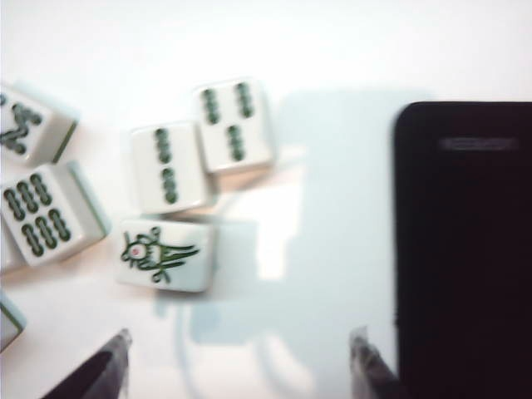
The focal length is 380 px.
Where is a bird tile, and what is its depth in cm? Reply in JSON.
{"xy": [163, 254], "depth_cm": 18.2}
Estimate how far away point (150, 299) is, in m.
0.20
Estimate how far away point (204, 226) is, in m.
0.18
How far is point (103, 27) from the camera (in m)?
0.21
